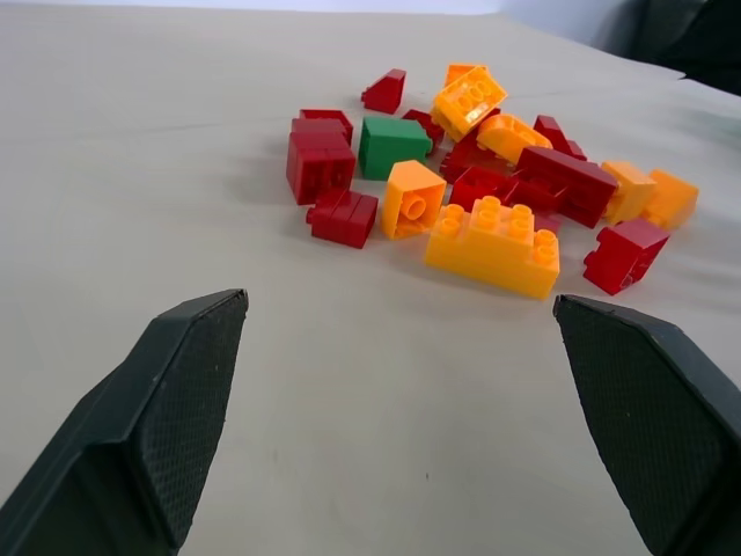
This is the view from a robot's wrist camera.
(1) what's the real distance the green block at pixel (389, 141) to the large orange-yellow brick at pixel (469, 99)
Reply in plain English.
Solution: The direct distance between the green block at pixel (389, 141) and the large orange-yellow brick at pixel (469, 99) works out to 7.2 centimetres.
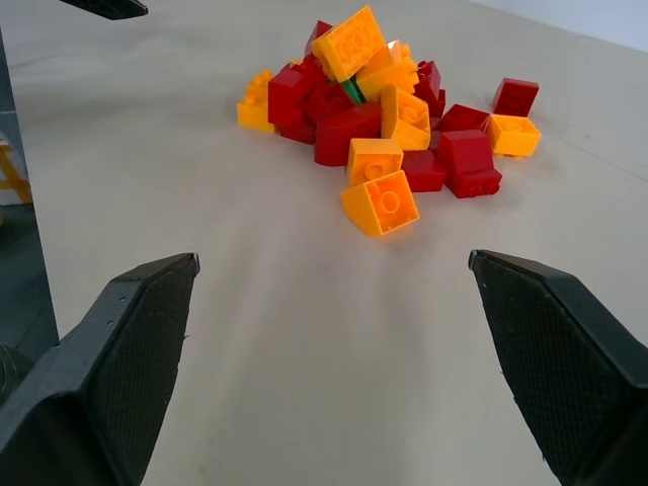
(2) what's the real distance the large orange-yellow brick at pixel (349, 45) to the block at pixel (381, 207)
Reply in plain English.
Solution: The direct distance between the large orange-yellow brick at pixel (349, 45) and the block at pixel (381, 207) works out to 12.8 centimetres.
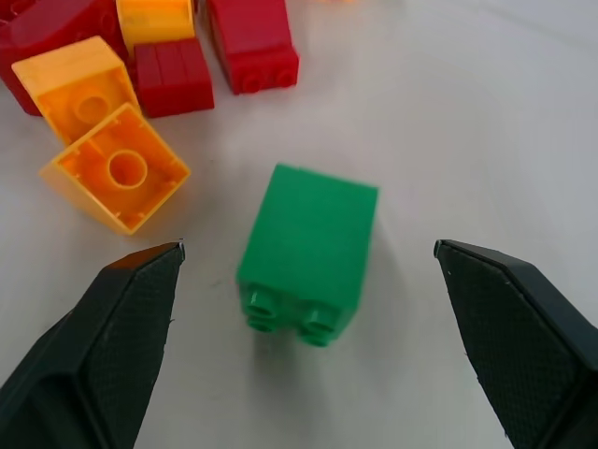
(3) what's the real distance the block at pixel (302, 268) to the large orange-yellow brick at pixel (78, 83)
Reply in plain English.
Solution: The direct distance between the block at pixel (302, 268) and the large orange-yellow brick at pixel (78, 83) works out to 9.8 centimetres.
